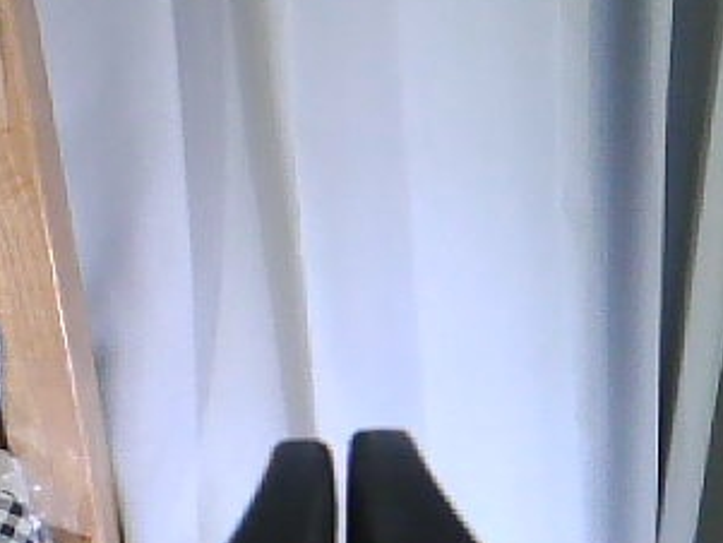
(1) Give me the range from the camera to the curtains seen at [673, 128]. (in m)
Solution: Approx. 1.029 m
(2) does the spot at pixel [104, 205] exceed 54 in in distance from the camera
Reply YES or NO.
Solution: NO
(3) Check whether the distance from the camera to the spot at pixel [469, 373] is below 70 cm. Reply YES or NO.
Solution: NO
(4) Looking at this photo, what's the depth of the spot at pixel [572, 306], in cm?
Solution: Approx. 103.1 cm
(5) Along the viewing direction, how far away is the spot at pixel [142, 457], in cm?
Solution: Approx. 107.3 cm
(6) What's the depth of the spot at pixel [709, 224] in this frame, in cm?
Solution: Approx. 104.8 cm
